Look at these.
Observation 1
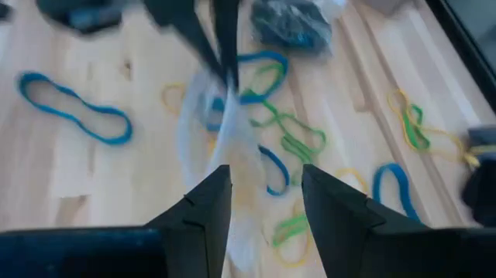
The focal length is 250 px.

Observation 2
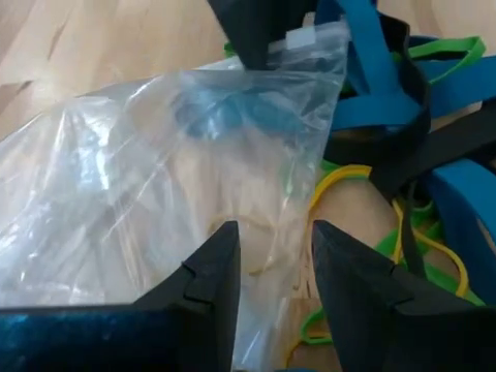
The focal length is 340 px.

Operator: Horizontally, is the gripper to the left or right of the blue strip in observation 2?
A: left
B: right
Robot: A: left
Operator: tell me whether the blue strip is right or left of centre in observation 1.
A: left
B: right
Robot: A: left
